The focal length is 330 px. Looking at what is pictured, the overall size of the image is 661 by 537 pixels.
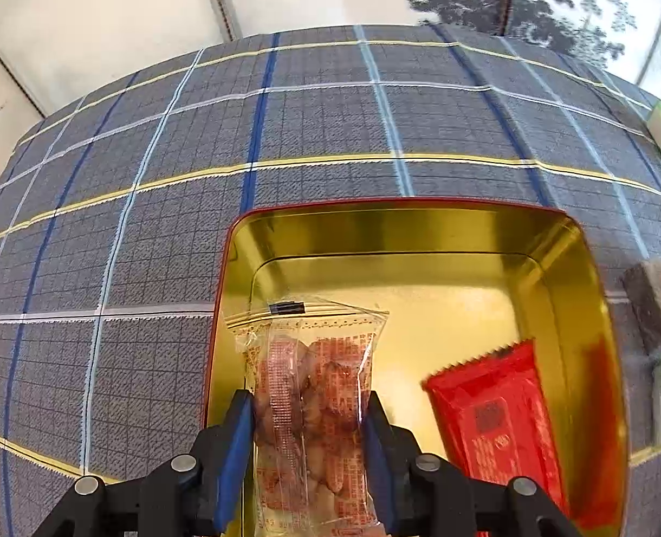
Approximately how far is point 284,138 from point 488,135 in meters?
0.17

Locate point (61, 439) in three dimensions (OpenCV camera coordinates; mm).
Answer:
(-177, 106, 144)

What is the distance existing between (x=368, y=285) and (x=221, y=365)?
90 millimetres

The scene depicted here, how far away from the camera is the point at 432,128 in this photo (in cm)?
24.2

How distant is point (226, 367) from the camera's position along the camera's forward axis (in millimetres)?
127

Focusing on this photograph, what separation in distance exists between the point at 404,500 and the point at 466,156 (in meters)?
0.23

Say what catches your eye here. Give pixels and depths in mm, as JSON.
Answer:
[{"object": "gold tin", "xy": [575, 251], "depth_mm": 139}, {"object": "red packet", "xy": [499, 429], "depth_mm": 126}]

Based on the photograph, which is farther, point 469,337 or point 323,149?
point 323,149

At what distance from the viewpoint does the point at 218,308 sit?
4.92 inches

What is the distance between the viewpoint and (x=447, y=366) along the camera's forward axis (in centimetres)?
15.6

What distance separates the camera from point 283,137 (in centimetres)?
24.5

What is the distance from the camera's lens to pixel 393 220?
0.517ft

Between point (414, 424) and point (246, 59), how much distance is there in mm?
396

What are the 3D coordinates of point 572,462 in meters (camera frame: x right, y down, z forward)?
(0.136, 0.097, 0.123)

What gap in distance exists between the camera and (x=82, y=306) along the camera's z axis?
0.622ft

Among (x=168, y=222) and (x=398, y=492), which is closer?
(x=398, y=492)

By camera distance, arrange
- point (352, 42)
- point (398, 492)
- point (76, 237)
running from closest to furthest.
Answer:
1. point (398, 492)
2. point (76, 237)
3. point (352, 42)

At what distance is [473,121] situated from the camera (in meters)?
0.25
